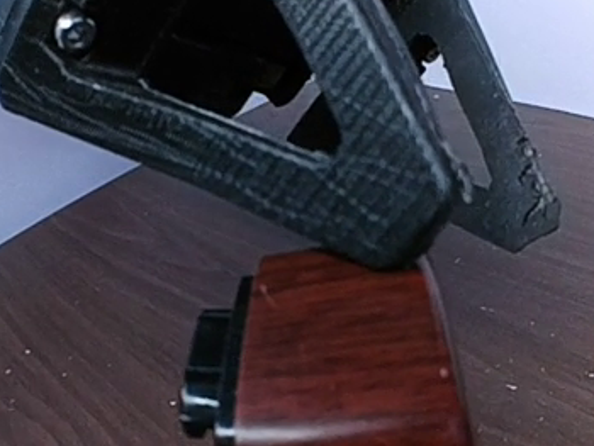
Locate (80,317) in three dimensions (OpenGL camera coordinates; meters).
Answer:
(-0.165, -0.069, -0.413)

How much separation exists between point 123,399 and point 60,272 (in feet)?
0.607

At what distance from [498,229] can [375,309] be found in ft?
0.251

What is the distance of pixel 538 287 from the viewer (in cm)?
35.8

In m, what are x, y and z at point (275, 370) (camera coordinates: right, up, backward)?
(-0.002, -0.016, -0.061)

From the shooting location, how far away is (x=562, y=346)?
0.310 metres

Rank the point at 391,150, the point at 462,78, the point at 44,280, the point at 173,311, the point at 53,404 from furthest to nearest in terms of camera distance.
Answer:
the point at 44,280
the point at 173,311
the point at 53,404
the point at 462,78
the point at 391,150

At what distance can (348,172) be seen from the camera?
0.071m

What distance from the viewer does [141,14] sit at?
8.9 cm

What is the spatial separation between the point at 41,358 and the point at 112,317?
0.062 metres

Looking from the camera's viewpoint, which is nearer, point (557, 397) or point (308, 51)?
point (308, 51)

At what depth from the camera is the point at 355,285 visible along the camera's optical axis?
0.071m

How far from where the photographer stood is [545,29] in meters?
0.598

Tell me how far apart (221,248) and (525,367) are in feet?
0.849

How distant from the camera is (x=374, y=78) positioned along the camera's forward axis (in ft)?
0.224

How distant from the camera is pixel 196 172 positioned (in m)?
0.082

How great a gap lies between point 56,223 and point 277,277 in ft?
1.794

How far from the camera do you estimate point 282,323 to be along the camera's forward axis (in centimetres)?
6.7

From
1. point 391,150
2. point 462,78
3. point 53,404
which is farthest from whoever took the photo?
point 53,404

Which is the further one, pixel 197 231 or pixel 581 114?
pixel 581 114

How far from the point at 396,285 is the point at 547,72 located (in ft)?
2.117

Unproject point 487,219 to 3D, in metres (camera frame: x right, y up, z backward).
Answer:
(0.046, 0.001, -0.133)
